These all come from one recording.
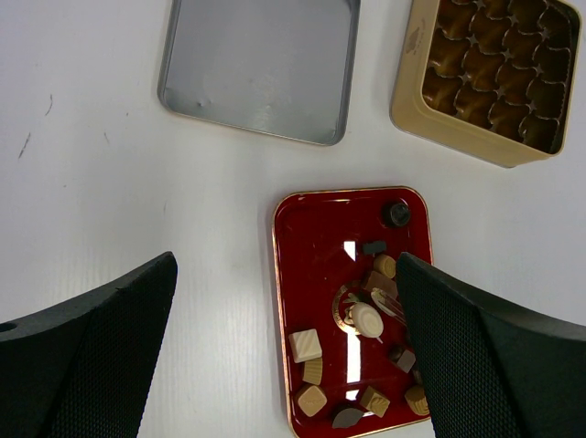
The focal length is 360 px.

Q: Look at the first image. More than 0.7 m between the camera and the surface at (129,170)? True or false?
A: False
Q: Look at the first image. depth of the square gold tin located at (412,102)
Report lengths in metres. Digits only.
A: 0.352
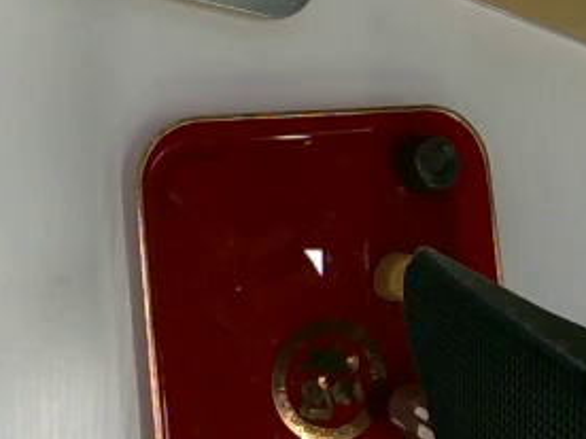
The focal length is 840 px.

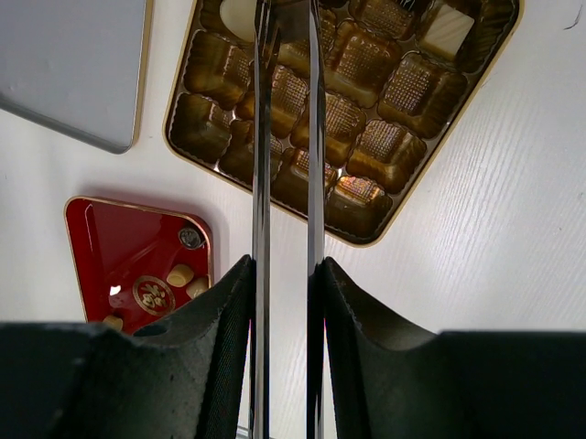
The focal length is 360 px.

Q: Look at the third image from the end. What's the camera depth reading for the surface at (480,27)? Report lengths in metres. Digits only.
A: 0.373
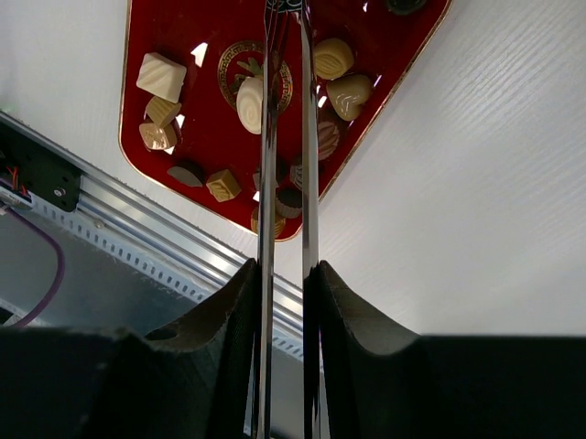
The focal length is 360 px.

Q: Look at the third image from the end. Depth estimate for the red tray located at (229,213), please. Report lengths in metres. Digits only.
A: 0.372
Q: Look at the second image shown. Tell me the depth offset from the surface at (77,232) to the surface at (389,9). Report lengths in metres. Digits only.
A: 0.062
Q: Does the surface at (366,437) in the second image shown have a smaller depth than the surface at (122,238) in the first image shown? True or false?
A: False
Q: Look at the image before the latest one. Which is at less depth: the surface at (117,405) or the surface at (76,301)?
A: surface at (117,405)
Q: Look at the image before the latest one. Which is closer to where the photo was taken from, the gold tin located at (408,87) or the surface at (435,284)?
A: gold tin located at (408,87)
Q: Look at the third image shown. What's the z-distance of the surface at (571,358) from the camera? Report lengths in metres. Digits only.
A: 0.033
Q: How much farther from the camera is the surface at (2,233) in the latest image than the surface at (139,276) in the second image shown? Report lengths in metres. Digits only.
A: 0.128
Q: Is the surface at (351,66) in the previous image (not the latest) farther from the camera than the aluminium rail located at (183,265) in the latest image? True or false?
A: False
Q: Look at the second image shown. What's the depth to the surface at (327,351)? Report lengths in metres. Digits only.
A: 0.386
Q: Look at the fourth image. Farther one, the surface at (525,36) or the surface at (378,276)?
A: surface at (378,276)
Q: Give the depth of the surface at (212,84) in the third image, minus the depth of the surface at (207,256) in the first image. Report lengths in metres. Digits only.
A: -0.073
